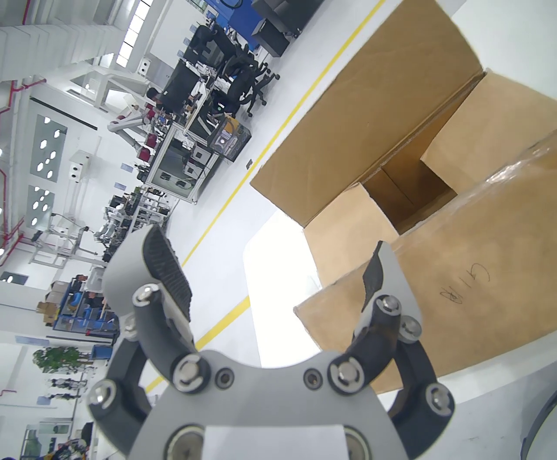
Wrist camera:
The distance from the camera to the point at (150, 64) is 5.59 meters.
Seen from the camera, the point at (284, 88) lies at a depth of 2.55 meters.
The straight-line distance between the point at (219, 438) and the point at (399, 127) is 0.34 meters.
